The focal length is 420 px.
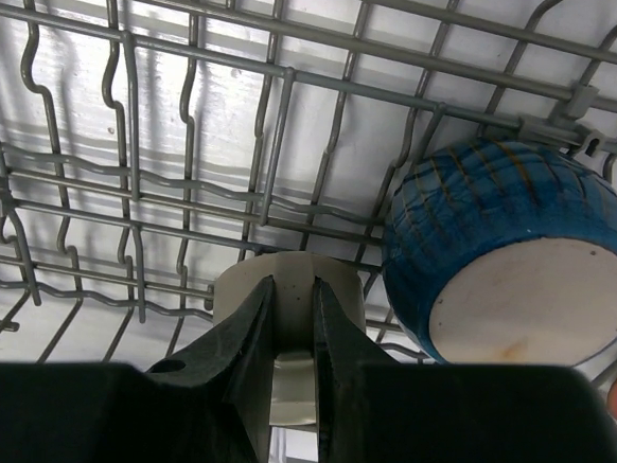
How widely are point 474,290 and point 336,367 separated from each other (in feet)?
0.229

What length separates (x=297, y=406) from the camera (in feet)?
0.478

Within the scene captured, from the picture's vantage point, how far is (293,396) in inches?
5.64

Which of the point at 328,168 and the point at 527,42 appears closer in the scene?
the point at 527,42

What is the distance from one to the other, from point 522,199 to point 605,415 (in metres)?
0.099

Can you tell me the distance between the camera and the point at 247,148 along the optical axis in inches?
7.07

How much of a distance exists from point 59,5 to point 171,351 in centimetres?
20.6

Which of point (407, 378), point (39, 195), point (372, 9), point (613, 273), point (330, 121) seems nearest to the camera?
point (407, 378)

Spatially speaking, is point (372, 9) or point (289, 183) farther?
point (289, 183)

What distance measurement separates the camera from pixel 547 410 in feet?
0.103

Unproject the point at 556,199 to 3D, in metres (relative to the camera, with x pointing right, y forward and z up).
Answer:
(0.071, 0.119, 0.009)

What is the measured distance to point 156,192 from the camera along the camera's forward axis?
195 millimetres

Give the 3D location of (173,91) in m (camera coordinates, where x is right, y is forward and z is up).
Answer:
(-0.054, 0.166, 0.056)

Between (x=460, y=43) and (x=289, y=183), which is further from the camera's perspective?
(x=289, y=183)

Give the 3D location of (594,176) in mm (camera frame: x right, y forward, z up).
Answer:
(89, 129, 17)

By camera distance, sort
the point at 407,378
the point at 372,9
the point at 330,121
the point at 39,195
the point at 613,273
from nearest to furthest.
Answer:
the point at 407,378 < the point at 613,273 < the point at 372,9 < the point at 330,121 < the point at 39,195

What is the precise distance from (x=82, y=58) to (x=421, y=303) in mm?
154

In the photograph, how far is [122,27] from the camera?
0.152 m

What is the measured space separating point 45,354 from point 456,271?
285mm

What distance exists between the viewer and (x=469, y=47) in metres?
0.149

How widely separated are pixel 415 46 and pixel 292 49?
0.045 m

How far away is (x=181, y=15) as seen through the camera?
0.149m

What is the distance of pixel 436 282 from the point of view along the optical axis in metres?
0.126
